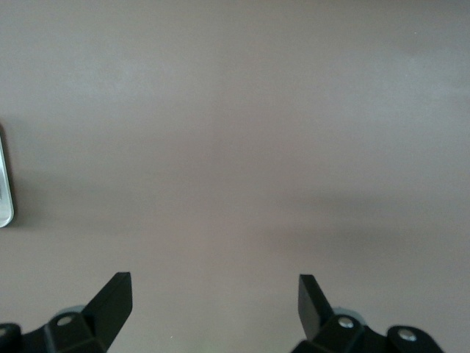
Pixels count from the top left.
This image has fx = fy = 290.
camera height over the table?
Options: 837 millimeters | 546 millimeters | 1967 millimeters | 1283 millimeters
546 millimeters

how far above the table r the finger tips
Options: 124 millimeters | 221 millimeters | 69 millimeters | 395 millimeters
395 millimeters

